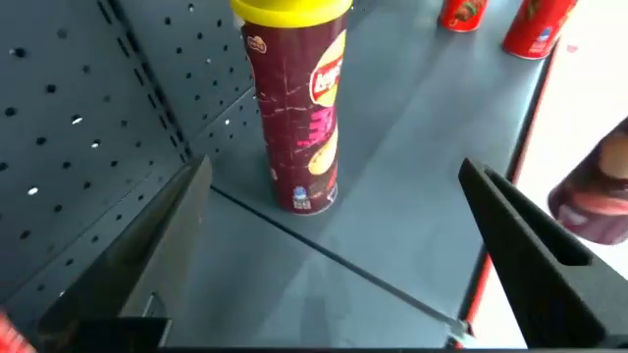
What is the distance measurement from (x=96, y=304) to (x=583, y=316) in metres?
0.105

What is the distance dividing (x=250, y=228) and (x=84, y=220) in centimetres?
14.0

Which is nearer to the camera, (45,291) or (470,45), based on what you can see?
(45,291)

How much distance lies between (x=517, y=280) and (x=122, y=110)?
284mm

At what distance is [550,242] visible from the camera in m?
0.091

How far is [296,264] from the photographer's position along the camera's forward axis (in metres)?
0.303

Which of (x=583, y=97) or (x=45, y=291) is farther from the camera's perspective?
(x=583, y=97)

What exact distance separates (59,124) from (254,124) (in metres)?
0.217

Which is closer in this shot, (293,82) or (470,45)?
(293,82)

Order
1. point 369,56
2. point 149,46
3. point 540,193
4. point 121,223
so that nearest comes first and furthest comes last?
point 149,46, point 121,223, point 540,193, point 369,56

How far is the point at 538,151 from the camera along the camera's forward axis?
37.9cm

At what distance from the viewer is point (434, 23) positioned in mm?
570

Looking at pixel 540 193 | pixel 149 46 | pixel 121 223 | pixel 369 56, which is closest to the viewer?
pixel 149 46

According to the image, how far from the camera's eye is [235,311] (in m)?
0.279

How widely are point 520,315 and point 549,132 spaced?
1.306 ft

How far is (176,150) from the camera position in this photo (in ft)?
1.063

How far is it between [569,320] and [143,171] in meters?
0.316

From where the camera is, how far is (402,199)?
1.114 ft

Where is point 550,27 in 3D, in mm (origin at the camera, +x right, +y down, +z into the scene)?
(328, -218, 450)

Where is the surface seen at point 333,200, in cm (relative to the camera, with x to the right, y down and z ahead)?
(2.0, 1.7, 33.9)

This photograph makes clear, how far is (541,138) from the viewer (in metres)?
0.393

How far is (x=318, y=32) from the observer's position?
19.1cm

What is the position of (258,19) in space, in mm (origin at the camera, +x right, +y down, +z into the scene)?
(-31, -93, 182)
